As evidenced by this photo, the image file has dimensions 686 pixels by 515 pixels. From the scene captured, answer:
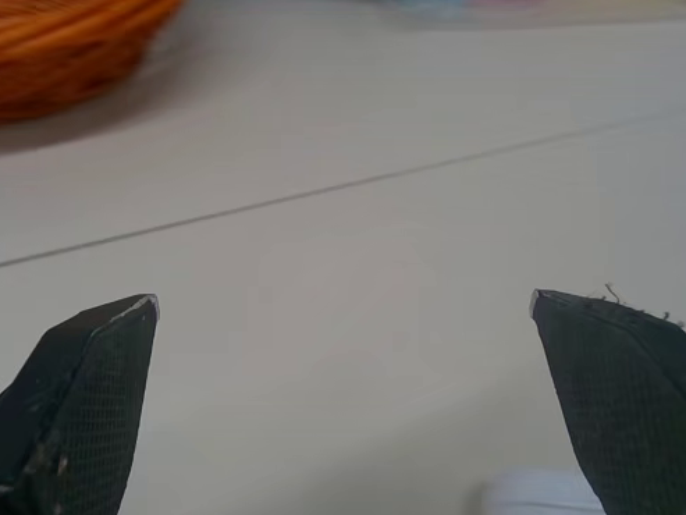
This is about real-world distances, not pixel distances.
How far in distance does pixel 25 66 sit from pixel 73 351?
24.0cm

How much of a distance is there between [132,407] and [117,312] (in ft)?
0.055

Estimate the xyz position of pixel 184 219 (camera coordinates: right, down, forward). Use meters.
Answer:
(-0.068, -0.016, 0.227)

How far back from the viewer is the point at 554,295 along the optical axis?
103 millimetres

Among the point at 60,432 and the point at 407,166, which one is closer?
the point at 60,432

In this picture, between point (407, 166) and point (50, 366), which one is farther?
point (407, 166)

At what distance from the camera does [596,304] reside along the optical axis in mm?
90

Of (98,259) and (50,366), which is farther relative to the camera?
(98,259)

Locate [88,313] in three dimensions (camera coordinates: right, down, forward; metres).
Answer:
(-0.041, 0.009, 0.083)

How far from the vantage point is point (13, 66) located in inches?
9.64

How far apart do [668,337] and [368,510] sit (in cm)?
8.4

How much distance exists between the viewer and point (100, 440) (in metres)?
0.072

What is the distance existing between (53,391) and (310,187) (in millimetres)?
200

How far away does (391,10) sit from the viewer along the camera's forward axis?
44.9 centimetres

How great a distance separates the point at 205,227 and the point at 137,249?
0.097 ft

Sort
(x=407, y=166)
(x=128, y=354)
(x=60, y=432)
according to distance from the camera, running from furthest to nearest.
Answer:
(x=407, y=166) > (x=128, y=354) > (x=60, y=432)

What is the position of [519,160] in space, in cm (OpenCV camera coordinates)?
(9.3, -5.1, 29.2)

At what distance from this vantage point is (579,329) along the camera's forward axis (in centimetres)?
8.9

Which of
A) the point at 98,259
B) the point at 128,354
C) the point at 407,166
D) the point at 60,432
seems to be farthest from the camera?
the point at 407,166

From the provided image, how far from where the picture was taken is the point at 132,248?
209 mm

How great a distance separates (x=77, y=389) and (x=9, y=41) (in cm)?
23.1

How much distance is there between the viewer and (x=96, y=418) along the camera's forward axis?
7.0 cm

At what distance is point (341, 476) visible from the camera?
0.136m
